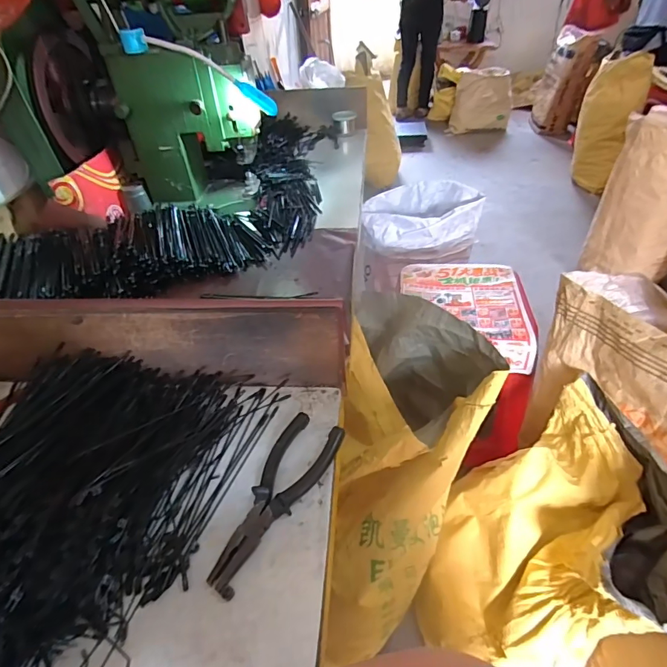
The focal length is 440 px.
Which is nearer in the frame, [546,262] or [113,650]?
[113,650]

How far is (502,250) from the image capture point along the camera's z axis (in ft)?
7.771

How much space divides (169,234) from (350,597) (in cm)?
68.2

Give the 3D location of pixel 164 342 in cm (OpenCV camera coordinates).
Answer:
(-20.4, 1.1, 52.9)

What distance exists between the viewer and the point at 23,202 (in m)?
0.816

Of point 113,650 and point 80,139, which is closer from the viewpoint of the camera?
point 113,650

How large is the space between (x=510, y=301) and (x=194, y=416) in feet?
2.825

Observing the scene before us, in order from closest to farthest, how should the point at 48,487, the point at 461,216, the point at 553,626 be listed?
1. the point at 48,487
2. the point at 553,626
3. the point at 461,216

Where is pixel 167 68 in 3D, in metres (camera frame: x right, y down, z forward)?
(-0.294, -0.470, 0.780)

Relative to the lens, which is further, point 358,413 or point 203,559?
point 358,413

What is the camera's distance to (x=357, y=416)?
2.520ft

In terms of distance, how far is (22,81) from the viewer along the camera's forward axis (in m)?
0.737

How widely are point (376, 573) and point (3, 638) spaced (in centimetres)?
47.6

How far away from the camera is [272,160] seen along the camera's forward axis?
3.599ft

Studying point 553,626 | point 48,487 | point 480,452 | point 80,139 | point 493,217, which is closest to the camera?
point 48,487

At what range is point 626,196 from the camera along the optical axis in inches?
68.13

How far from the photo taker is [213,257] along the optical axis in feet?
2.483

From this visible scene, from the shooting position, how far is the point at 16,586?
1.147 feet

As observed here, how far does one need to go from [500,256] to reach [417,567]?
1990mm

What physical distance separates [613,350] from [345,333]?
22.98 inches

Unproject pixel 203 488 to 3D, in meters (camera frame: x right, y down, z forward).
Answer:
(-0.133, 0.158, 0.447)

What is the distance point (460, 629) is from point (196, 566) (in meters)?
0.594

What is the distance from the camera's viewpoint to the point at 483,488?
846 millimetres
